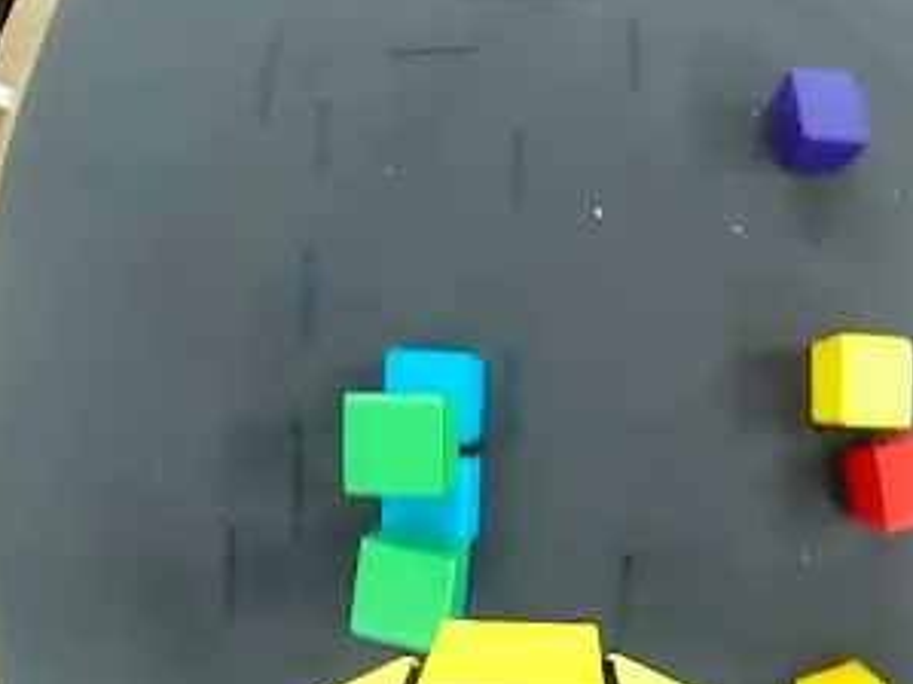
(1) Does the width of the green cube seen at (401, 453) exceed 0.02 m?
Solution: Yes
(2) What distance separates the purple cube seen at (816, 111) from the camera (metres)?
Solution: 0.20 m
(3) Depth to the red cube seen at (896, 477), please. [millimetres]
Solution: 200 mm
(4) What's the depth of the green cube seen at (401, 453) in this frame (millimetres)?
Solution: 186 mm
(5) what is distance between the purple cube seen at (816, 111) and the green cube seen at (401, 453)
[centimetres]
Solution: 19 cm
